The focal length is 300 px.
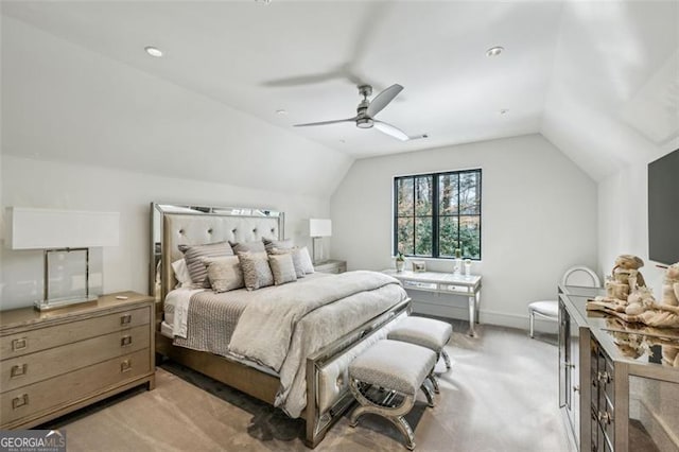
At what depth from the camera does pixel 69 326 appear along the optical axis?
2252 millimetres

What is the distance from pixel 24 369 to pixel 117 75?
226 cm

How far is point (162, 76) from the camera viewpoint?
2.69 metres

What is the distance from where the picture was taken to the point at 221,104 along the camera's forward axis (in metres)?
3.27

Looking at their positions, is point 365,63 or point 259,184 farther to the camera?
point 259,184

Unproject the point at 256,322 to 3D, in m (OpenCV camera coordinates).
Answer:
(-0.65, 0.75, 2.38)

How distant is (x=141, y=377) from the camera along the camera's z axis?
8.72ft

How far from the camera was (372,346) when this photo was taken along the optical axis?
8.13 ft

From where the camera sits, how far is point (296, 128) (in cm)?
416

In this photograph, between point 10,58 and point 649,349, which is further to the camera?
point 10,58

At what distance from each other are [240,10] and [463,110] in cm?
260

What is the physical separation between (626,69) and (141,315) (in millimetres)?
3834

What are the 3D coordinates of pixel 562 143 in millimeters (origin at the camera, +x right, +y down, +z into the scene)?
(2767, -1019, 3773)

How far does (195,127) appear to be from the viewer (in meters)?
3.32

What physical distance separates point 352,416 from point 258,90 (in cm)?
295

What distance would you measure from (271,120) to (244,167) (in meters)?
0.82

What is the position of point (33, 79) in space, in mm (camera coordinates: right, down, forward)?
(-2224, -1068, 2213)

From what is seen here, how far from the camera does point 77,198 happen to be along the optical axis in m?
2.85

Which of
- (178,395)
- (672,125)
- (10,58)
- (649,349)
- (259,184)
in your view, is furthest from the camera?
(259,184)

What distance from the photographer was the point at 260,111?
3527 mm

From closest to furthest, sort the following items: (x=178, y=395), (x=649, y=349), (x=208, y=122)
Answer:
1. (x=649, y=349)
2. (x=178, y=395)
3. (x=208, y=122)

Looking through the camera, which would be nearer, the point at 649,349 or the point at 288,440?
the point at 649,349

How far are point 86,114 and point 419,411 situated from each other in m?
3.72
